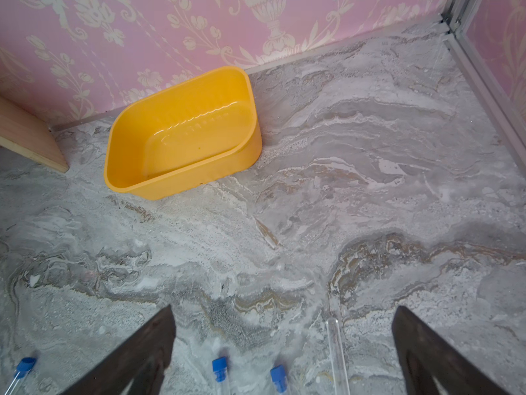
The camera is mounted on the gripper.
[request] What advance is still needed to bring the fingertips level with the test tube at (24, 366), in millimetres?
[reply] Only counting the approach direction, the test tube at (24, 366) is forward of the fingertip plane by 106 mm.
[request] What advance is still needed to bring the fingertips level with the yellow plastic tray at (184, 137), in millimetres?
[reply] Only counting the approach direction, the yellow plastic tray at (184, 137) is forward of the fingertip plane by 343 mm.
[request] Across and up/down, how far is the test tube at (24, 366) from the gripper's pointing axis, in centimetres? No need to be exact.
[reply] In the gripper's frame, pointing the fingers straight at the test tube at (24, 366) calls for a shift of 35 cm to the left and 24 cm down.
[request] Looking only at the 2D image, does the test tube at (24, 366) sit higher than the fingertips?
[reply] No.
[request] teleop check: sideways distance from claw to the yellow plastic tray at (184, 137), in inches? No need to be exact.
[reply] With respect to the gripper tips, the lateral displacement of the yellow plastic tray at (184, 137) is 7 in to the left.
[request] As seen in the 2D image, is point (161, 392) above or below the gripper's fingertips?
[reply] In the 2D image, point (161, 392) is below the gripper's fingertips.
